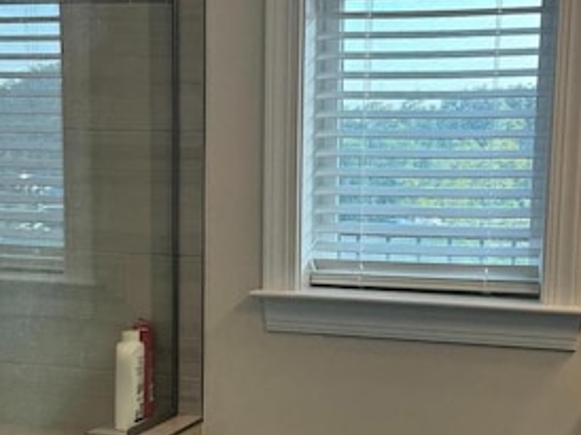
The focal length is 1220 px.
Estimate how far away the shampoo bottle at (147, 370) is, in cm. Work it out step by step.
Opposite edges: (143, 319), (151, 419)
True size ≈ 23.5 cm
Size in the image = sqrt((151 - 143)^2 + (419 - 319)^2) = 100 px
Distance = focal length * true size / size in the image = 1220 * 23.5 / 100 = 286.7 cm
